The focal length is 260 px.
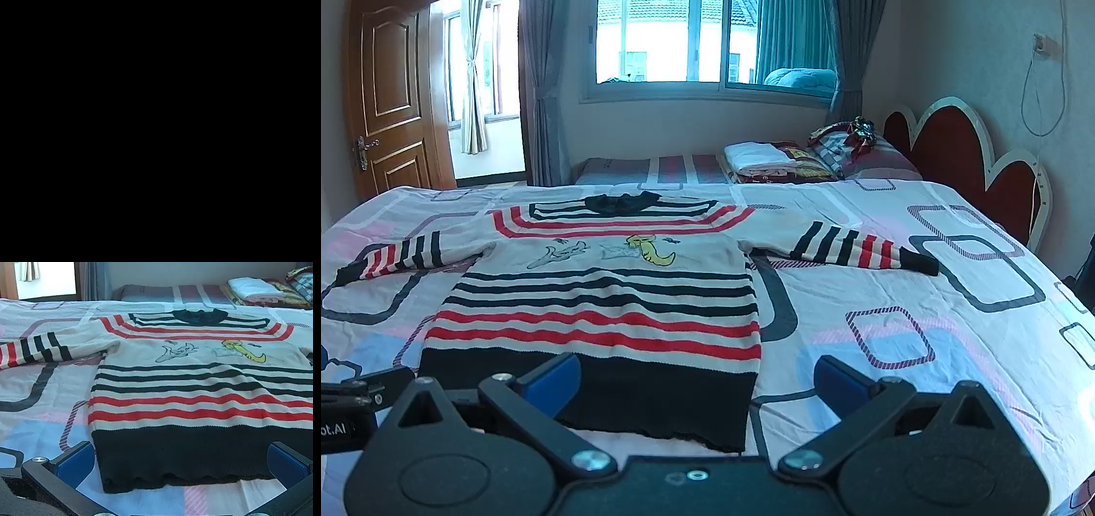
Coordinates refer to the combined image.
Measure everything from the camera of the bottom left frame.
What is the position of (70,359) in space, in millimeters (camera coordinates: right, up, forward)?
(-181, 60, 522)

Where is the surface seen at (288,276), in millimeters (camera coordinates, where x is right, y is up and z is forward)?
(1106, 949, 1858)

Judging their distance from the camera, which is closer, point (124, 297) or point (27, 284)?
point (124, 297)

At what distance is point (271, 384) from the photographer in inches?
17.38

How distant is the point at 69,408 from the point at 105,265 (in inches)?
72.35

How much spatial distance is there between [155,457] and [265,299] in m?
1.527

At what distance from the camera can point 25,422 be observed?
366mm

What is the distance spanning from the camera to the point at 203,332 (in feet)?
2.059

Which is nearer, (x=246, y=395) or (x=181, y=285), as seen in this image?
(x=246, y=395)

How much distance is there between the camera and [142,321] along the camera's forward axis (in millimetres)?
677

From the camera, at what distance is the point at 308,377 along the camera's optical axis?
1.503 feet

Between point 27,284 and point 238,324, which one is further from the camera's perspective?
point 27,284

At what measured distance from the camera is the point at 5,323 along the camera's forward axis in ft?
2.207

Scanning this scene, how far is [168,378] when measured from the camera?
46.4cm

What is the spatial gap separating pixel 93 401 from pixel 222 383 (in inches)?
8.55

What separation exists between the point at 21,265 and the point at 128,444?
3855 millimetres

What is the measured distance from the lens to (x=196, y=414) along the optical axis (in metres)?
0.384

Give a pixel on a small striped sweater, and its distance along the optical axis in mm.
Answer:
(210,391), 431 mm
